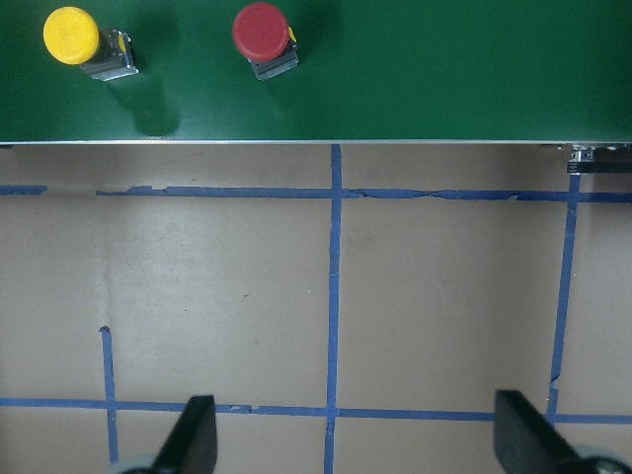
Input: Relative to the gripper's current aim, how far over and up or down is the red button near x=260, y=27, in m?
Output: 0.053 m left; 0.187 m up
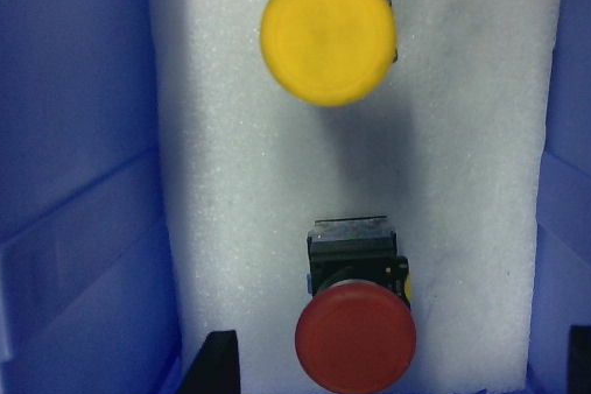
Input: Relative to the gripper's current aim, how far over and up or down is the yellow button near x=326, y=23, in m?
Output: 0.021 m left; 0.092 m up
